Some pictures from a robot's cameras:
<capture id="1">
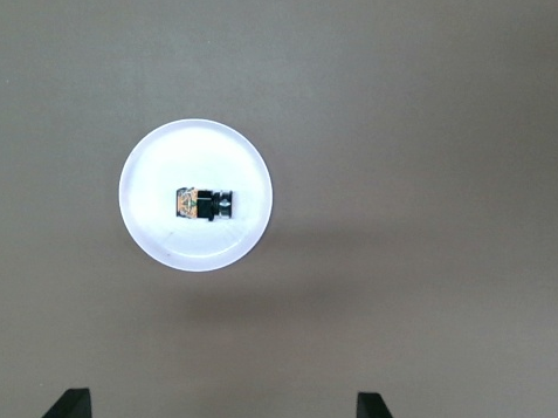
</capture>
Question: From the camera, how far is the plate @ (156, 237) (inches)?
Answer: Estimated at 22.1 inches.

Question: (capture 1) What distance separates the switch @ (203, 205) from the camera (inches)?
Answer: Looks like 21.6 inches.

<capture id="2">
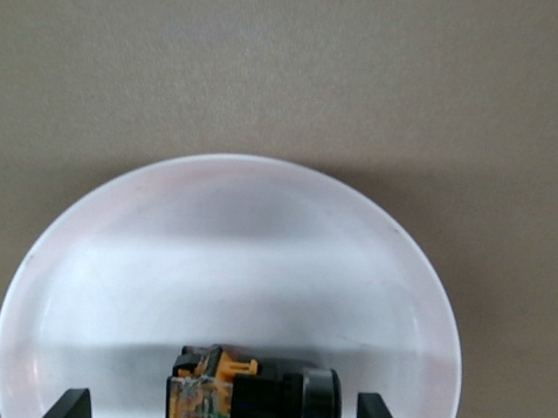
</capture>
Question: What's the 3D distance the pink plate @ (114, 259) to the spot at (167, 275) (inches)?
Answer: Just about 0.9 inches.

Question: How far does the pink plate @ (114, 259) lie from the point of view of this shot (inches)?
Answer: Roughly 7.1 inches.

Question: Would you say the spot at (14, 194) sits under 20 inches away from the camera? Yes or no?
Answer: Yes

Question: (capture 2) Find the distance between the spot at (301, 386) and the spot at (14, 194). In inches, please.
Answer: My estimate is 5.4 inches.

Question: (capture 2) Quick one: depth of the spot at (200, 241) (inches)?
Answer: Around 7.1 inches.

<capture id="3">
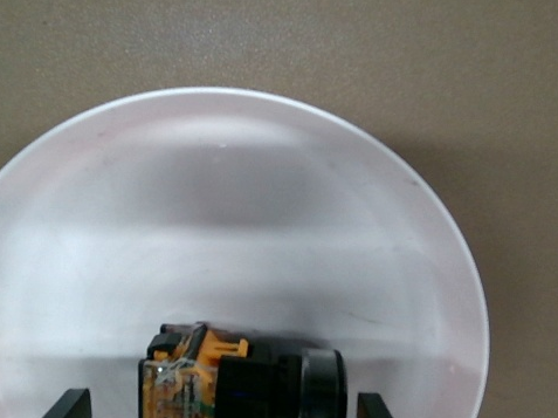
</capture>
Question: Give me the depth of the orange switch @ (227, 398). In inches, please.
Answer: 5.5 inches.

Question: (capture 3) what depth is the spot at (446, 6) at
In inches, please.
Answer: Depth: 5.8 inches.

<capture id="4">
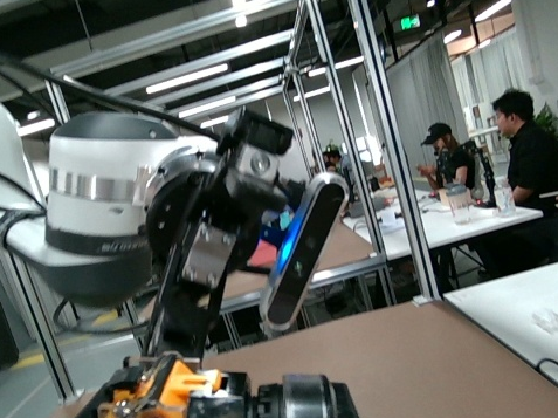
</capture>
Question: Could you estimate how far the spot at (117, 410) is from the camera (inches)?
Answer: It's about 4.8 inches away.

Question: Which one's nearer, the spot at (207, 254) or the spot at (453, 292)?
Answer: The spot at (207, 254) is closest.

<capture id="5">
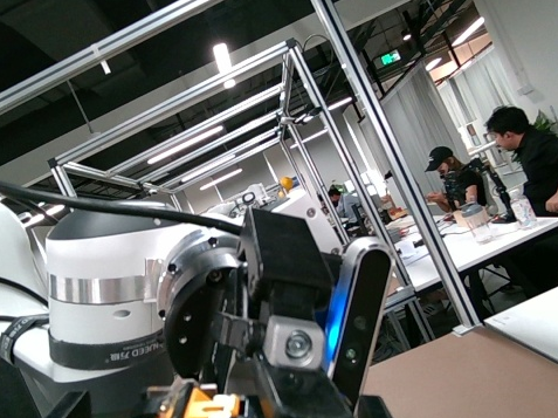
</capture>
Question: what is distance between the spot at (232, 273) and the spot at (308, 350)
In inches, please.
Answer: Somewhere around 3.1 inches.

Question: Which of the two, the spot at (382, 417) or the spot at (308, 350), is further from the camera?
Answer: Farther: the spot at (308, 350)

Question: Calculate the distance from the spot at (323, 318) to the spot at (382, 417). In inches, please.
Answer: Looks like 2.9 inches.

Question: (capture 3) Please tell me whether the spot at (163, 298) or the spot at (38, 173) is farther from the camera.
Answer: The spot at (163, 298), by depth.

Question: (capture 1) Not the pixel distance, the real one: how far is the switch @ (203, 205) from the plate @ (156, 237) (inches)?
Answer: Roughly 3.0 inches.

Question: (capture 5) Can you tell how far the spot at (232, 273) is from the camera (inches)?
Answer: Around 8.7 inches.

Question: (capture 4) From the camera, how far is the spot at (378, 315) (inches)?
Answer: 52.7 inches or so.

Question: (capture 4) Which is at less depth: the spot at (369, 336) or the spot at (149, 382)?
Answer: The spot at (149, 382) is nearer.

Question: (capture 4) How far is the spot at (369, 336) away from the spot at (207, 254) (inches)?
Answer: 39.5 inches or so.

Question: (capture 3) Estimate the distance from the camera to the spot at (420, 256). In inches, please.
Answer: That's 6.0 inches.

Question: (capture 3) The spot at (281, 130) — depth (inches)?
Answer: Around 5.6 inches.

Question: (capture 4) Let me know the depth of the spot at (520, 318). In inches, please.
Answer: 42.5 inches, roughly.

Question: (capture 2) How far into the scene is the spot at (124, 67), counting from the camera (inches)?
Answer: 6.8 inches.

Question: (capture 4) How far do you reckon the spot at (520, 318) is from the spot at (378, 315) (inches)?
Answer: Roughly 15.2 inches in a straight line.

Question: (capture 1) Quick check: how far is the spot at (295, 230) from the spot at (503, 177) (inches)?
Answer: 10.9 inches

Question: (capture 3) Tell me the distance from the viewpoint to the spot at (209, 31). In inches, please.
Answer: I'd estimate 5.7 inches.

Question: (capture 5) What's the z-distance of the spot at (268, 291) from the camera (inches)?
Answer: The depth is 6.6 inches.

